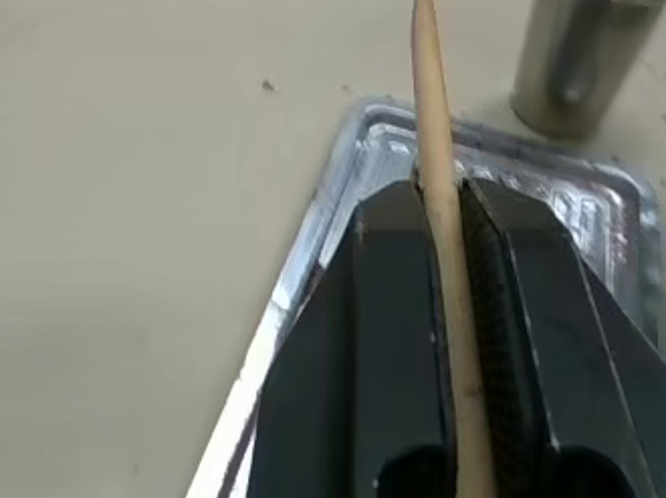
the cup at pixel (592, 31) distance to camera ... 33 centimeters
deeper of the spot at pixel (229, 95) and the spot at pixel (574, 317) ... the spot at pixel (229, 95)
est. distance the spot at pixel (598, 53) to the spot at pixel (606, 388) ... 31 centimeters
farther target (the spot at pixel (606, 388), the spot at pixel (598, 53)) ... the spot at pixel (598, 53)
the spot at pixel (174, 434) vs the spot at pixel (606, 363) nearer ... the spot at pixel (606, 363)
